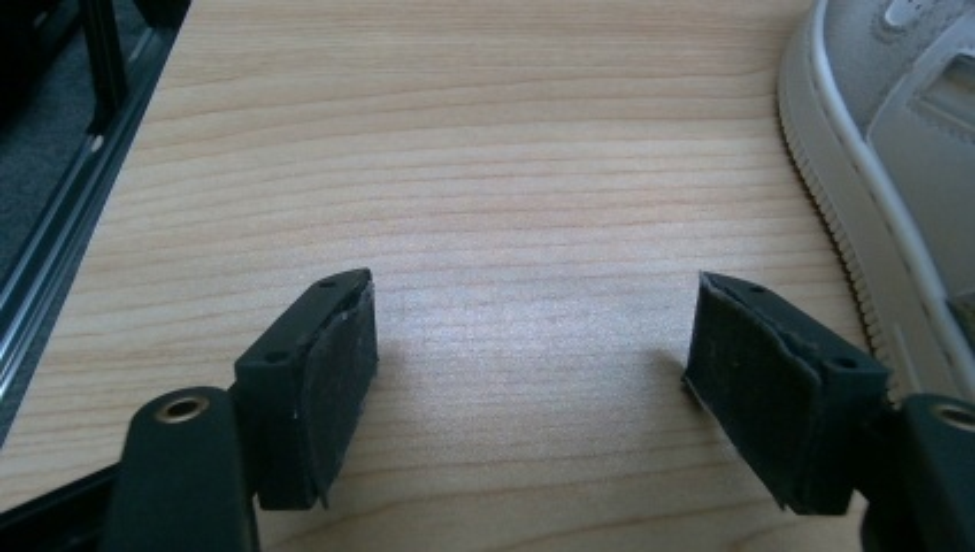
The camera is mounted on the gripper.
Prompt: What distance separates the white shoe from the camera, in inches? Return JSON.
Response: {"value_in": 4.4}

